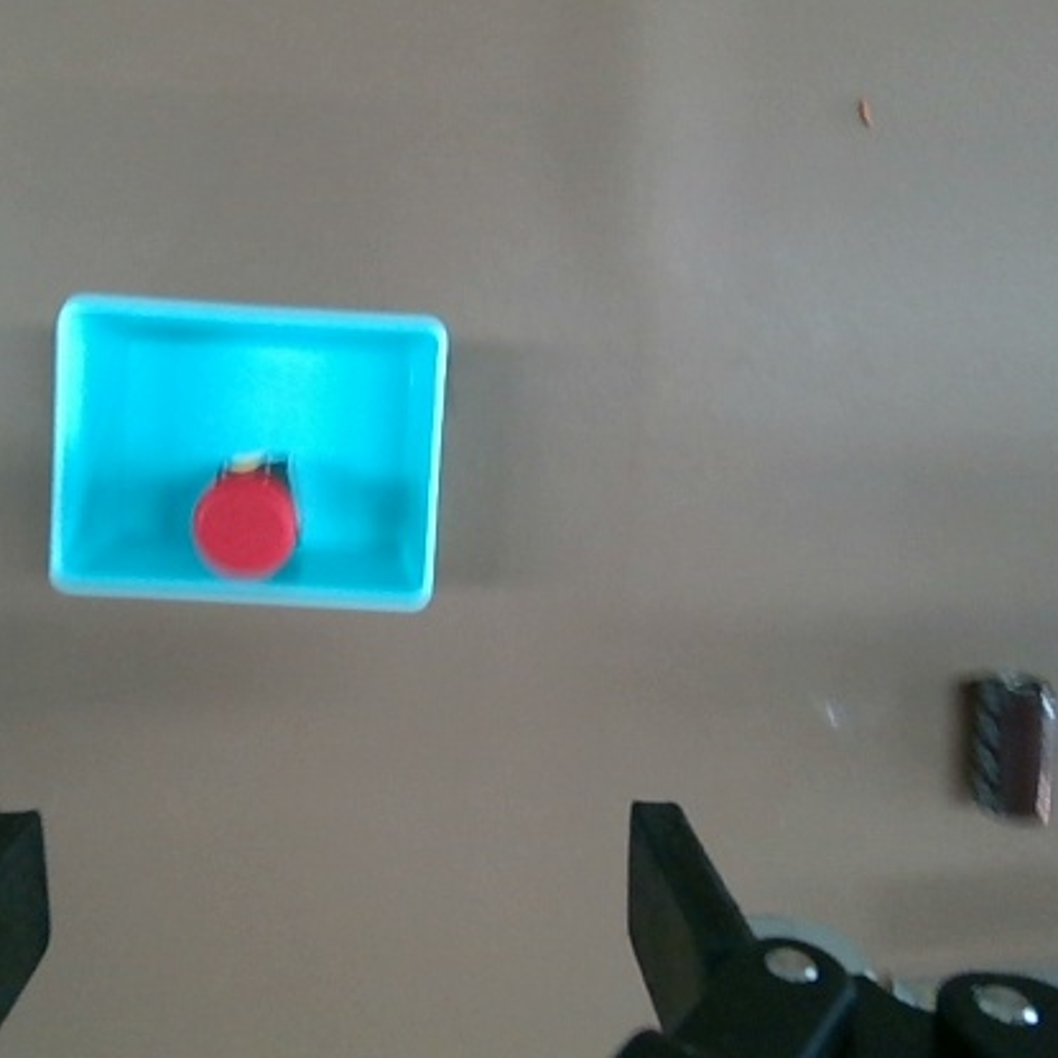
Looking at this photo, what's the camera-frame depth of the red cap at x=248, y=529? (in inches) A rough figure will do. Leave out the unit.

14

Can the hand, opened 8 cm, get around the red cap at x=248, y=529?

Yes

